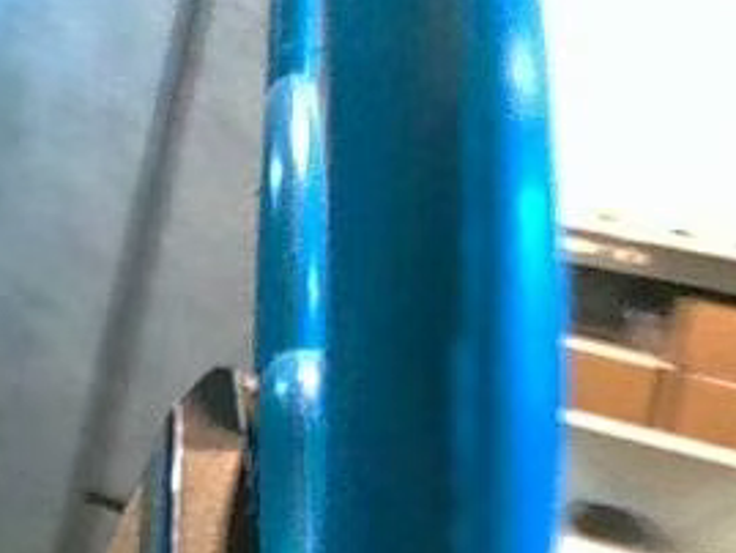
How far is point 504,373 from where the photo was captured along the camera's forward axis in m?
0.047

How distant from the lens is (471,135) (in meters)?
0.046

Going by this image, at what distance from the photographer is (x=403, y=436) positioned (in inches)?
1.81

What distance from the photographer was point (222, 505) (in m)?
0.078

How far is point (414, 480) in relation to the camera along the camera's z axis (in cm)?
4.6

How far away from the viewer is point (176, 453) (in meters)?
0.084

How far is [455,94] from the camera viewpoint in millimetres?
47

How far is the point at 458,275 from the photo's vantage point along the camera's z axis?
0.046m
